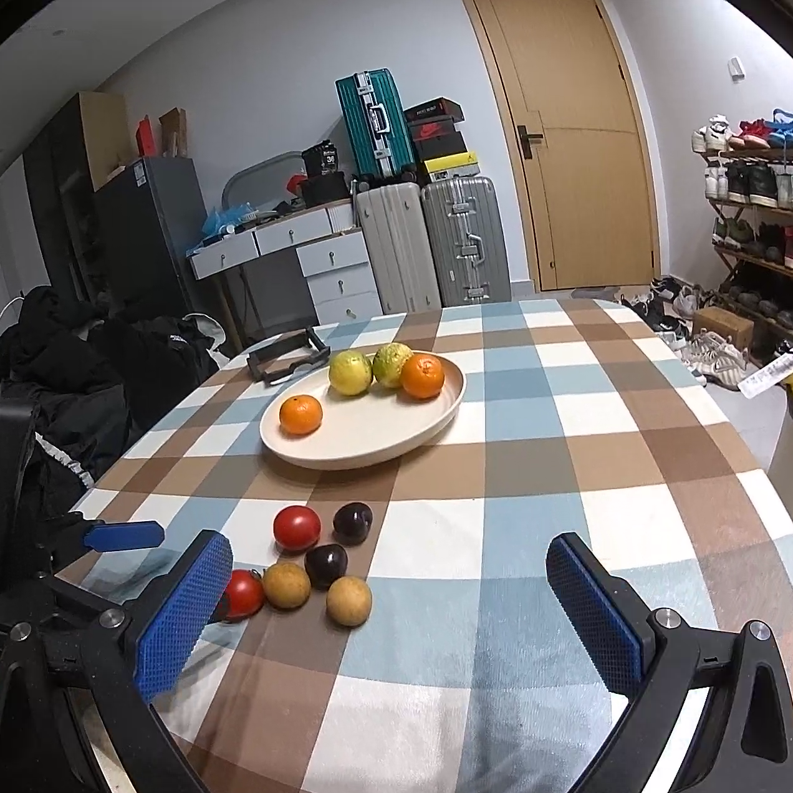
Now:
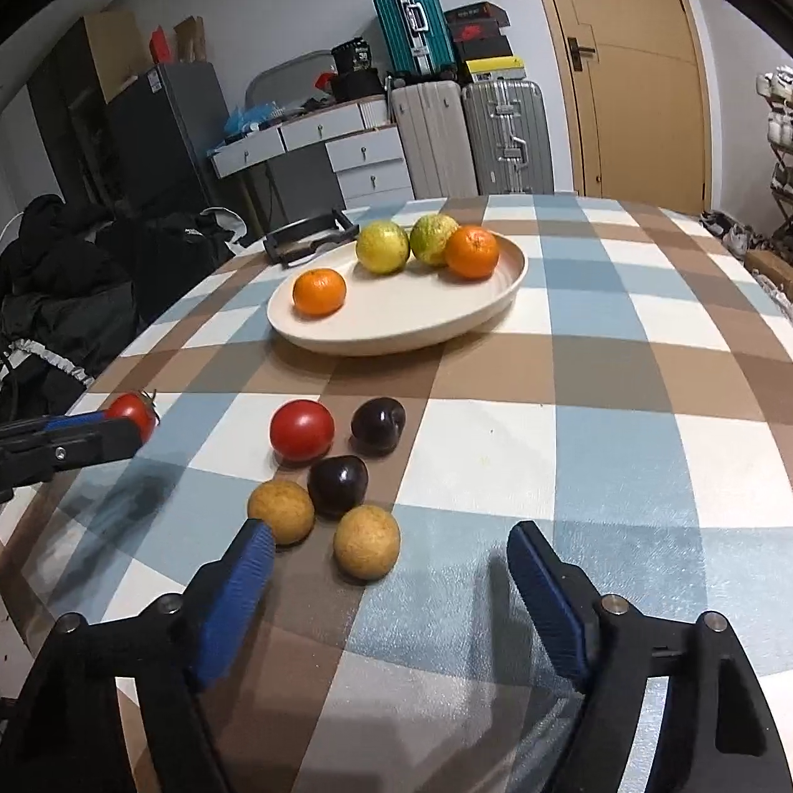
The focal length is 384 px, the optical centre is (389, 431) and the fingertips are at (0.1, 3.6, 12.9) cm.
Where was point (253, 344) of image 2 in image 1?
[248, 457]
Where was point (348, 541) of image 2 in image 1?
[336, 599]
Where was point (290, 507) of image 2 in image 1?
[294, 580]
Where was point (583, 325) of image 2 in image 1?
[512, 430]
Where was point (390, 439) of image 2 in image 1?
[362, 532]
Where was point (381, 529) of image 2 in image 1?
[359, 590]
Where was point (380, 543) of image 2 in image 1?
[359, 599]
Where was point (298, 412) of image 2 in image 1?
[294, 514]
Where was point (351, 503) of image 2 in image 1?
[337, 576]
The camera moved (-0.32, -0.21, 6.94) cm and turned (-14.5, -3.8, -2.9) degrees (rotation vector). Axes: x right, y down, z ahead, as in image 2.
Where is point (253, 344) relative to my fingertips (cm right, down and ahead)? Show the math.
Match in image 1: (248, 457)
Lens distortion: small
Corrected for the turn = (248, 457) rotated by (14.5, 3.8, 2.9) degrees = (276, 353)
Parallax in x = 276 - 253 = 23 px
Pixels from centre = 276 - 389 = -113 px
Depth = (focal length * move right - pixels from centre * move ahead) / parallax = (384 * (-0.32) - (-113) * 6.94) / 23 = (-122.88 - (-784.22)) / 23 = 661.34 / 23 = 28.8 cm
Right of the camera ≈ -10.9 cm
Down from the camera ≈ -7.0 cm
From the fingertips = (right, down, depth) - fingertips = (-10.9, -7.0, 28.8) - (0.1, 3.6, 12.9) = (-11.0, -10.6, 15.9) cm
Between the fingers? no
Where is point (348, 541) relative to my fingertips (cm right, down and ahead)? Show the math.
Match in image 1: (336, 599)
Lens distortion: too large to triangulate
Depth ≈ 12.8 cm
Right of the camera = (x - centre x) * depth / focal length = (348 - 389) * 12.8 / 384 = -1.4 cm
Down from the camera = (y - centre y) * depth / focal length = (541 - 431) * 12.8 / 384 = 3.7 cm
From the fingertips = (right, down, depth) - fingertips = (-1.4, 3.7, 12.8) - (0.1, 3.6, 12.9) = (-1.5, 0.1, -0.1) cm
Between the fingers? yes
